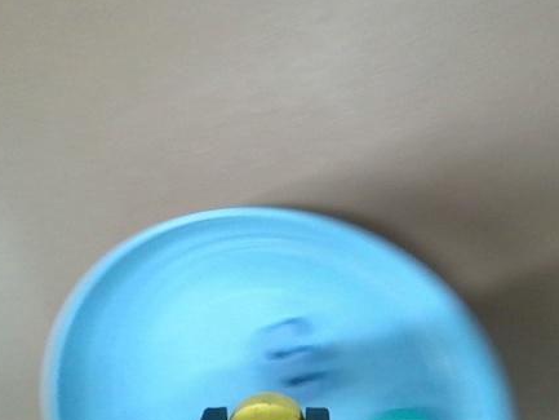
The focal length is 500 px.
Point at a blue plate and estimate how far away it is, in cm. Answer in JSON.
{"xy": [218, 306], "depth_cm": 21.5}
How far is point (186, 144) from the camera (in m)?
0.209
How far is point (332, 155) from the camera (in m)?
0.199
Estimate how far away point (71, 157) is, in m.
0.220
